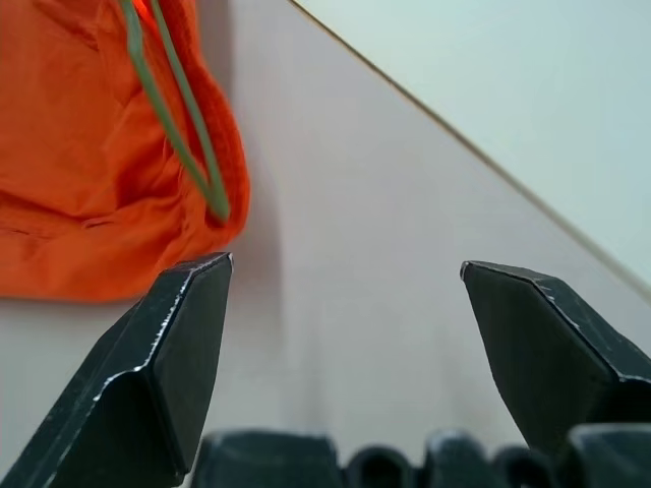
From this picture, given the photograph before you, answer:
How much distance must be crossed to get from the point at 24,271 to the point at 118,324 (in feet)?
0.554

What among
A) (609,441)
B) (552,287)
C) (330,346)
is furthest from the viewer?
(330,346)

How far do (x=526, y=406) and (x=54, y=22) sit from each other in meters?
0.316

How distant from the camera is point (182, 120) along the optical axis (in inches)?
7.19

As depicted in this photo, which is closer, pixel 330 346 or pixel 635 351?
pixel 635 351

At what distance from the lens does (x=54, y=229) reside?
0.680ft

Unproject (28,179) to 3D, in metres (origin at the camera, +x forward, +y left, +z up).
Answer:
(0.224, 0.163, 0.035)

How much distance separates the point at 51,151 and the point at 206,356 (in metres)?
0.208

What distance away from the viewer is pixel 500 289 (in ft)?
0.280

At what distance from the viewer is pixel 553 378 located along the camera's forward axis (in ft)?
0.219

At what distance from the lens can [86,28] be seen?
24.8 centimetres

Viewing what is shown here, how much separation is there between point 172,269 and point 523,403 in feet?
0.235

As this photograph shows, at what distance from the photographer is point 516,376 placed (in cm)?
7.8

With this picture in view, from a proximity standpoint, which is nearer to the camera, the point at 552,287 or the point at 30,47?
the point at 552,287

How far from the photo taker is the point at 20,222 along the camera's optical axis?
0.211 m

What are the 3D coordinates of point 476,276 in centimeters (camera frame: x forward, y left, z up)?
(9.8, -3.8, -0.8)

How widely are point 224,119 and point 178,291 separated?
0.136 meters

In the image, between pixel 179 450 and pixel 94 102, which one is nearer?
pixel 179 450

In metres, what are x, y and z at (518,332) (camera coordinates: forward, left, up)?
(0.077, -0.038, -0.017)

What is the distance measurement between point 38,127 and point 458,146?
0.255 meters

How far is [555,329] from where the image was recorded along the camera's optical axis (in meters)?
0.066

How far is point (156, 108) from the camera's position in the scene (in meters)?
0.176

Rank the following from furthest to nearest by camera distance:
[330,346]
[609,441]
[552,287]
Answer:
[330,346] → [552,287] → [609,441]
